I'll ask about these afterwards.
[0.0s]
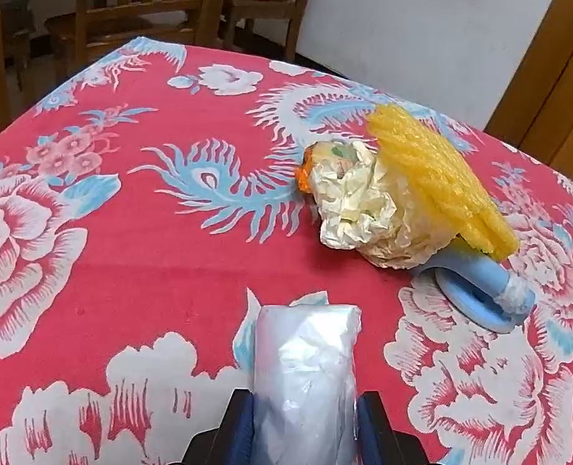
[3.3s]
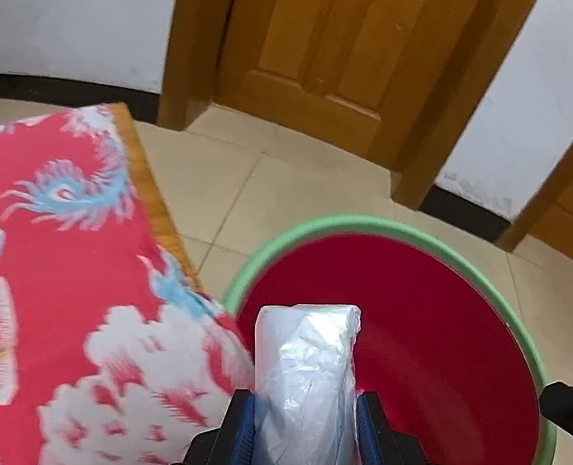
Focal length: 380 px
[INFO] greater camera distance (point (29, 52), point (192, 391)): Point (29, 52).
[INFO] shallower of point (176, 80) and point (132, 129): Point (132, 129).
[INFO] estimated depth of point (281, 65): 136.9 cm.
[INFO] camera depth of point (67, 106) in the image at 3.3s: 133.5 cm.
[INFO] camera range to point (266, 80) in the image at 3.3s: 140.8 cm.
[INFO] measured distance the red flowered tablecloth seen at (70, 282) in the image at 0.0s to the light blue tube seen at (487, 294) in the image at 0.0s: 19.9 cm.
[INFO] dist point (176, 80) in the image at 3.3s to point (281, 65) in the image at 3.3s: 39.5 cm.
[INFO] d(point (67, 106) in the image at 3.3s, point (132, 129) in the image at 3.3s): 137.0 cm.
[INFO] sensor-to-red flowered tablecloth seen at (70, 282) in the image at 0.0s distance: 14.5 cm.
